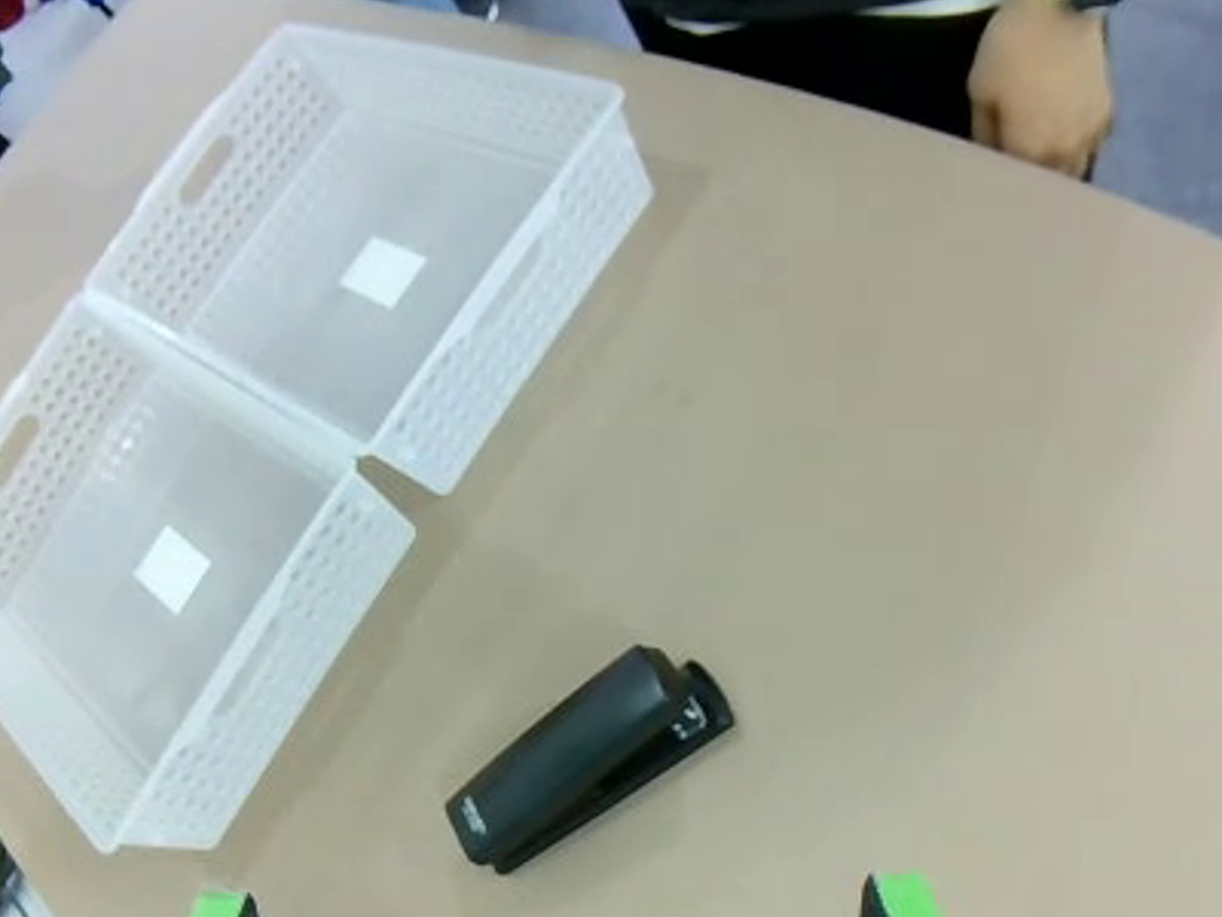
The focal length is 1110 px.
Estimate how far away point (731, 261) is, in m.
0.516
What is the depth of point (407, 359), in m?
0.582
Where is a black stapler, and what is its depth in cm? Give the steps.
Location: (643, 713)
Endpoints: (459, 837), (705, 672)
Size in the image = sqrt((705 - 459)^2 + (837 - 672)^2) = 296 px
Actual size: about 11.9 cm
Distance = focal length * actual size / size in the image = 1110 * 11.9 / 296 = 44.6 cm
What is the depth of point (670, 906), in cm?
42.8
